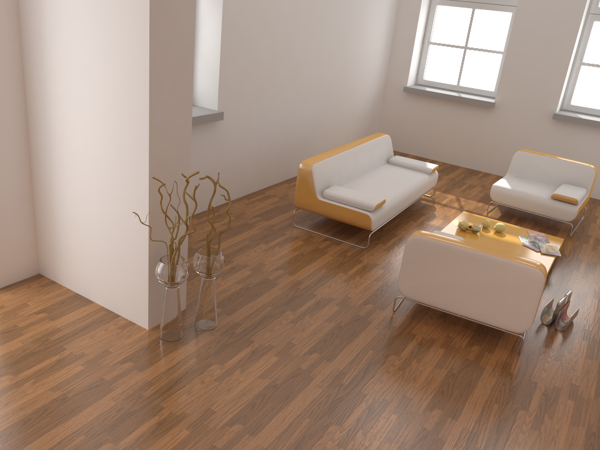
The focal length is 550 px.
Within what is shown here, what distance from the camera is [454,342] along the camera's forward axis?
381 cm

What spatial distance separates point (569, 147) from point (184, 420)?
6.50 meters

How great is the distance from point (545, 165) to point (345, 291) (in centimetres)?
351

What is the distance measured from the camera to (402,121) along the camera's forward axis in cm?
851

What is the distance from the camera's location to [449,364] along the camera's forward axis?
11.7 feet

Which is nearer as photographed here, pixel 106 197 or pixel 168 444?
pixel 168 444

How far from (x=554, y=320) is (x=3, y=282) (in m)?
4.03

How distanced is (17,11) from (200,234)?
7.58ft

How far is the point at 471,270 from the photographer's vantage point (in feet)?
12.1

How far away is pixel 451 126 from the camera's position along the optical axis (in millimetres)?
8142

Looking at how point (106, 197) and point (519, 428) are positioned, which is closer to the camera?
point (519, 428)

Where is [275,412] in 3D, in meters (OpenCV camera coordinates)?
(-0.13, 1.01, 2.99)

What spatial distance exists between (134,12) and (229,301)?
6.67 ft

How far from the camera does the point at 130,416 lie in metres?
2.84

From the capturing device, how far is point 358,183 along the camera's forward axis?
570cm

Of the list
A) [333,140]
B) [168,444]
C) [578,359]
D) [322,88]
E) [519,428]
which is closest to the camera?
[168,444]

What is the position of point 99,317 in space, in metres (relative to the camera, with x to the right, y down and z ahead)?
(-1.32, 0.61, 3.63)

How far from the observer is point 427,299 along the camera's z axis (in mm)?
3893

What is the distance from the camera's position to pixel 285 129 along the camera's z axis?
641 centimetres

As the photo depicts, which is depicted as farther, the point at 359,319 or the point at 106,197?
the point at 359,319

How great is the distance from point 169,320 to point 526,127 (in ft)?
19.8

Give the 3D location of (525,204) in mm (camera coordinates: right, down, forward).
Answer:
(2461, -222, 6071)

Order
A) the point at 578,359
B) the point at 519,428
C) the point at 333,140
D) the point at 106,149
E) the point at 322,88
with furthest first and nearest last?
1. the point at 333,140
2. the point at 322,88
3. the point at 578,359
4. the point at 106,149
5. the point at 519,428
